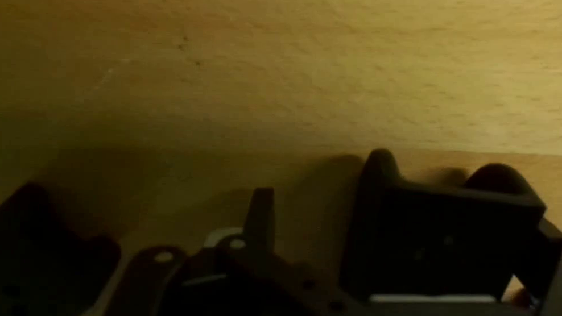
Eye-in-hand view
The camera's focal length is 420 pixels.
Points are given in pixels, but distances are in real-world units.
straight-line distance the spot at pixel (276,131) to the spot at pixel (168,169)	48 millimeters
the spot at pixel (276,138) observed depth	160 millimeters
lens-to-spot at pixel (411,62) distance	140 millimeters
